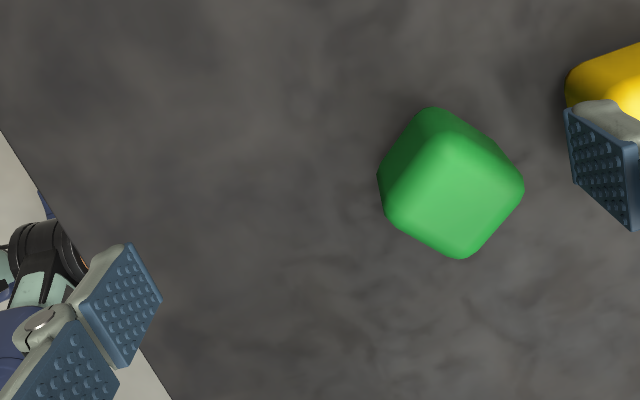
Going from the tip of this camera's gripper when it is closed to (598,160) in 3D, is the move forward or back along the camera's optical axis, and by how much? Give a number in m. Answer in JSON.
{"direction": "back", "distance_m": 0.032}

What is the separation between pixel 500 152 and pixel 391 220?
5.2 cm

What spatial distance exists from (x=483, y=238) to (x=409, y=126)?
0.182ft

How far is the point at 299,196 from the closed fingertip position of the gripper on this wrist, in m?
0.09

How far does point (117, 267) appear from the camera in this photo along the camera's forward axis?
0.17m

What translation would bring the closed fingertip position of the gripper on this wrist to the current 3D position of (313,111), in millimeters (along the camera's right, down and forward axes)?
(-11, -43, 67)

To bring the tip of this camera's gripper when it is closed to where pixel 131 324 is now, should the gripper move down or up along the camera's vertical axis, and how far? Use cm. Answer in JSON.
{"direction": "down", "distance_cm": 3.4}

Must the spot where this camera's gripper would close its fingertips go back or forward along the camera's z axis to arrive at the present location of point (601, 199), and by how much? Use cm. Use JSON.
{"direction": "back", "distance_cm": 2.4}

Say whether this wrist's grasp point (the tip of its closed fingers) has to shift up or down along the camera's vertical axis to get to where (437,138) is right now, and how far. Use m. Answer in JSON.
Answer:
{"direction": "up", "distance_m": 0.026}

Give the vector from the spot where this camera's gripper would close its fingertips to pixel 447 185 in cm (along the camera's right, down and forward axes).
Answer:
(3.9, -0.9, 2.7)

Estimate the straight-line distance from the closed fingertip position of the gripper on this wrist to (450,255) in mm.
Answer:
64

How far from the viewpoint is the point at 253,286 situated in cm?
28.0

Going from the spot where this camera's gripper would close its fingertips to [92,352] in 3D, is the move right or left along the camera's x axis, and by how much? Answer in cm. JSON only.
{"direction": "left", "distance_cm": 6.8}

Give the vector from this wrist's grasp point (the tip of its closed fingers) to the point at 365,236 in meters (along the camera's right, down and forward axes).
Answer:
(0.014, 0.014, 0.094)

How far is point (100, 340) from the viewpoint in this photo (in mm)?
153

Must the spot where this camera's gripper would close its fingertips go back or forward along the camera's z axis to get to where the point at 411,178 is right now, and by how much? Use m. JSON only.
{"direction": "forward", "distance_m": 0.030}

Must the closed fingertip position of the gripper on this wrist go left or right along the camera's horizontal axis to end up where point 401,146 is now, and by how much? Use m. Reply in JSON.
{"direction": "right", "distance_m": 0.026}

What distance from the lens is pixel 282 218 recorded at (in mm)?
262

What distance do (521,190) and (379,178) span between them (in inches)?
2.28

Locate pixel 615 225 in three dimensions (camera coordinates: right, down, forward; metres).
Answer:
(0.143, 0.012, 0.261)
